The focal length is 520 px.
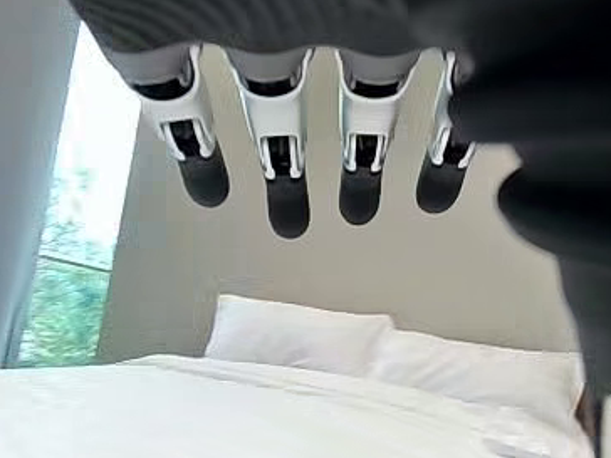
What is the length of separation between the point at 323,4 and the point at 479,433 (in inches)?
46.24

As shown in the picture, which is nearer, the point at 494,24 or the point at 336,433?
the point at 494,24

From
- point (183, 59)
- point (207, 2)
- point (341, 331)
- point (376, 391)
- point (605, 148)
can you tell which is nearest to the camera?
point (605, 148)

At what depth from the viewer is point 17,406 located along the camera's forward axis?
28.12 inches

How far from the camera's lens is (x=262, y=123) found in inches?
6.17

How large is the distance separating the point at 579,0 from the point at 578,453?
1.08m

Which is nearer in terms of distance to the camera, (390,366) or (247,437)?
(247,437)

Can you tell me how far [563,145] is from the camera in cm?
6.2

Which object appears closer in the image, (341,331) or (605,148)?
(605,148)

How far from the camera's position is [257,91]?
0.14m

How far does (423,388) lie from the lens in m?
1.43

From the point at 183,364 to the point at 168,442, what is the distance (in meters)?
0.52

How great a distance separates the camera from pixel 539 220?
69 millimetres

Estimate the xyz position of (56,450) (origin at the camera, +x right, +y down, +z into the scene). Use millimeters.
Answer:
(-289, 257, 584)

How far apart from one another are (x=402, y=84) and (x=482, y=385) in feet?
4.62

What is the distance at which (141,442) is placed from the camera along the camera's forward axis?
661mm

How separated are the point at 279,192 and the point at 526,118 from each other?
0.408 feet

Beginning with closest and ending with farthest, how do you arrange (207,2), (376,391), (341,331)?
(207,2) → (376,391) → (341,331)

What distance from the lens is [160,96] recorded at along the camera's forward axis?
0.438ft

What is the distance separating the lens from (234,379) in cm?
113.8

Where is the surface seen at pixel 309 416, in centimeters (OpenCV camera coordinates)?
(0.8, 35.8, 95.9)

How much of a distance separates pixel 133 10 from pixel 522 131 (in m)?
0.06

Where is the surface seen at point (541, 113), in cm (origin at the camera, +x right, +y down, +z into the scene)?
(2.7, -1.3, 6.2)
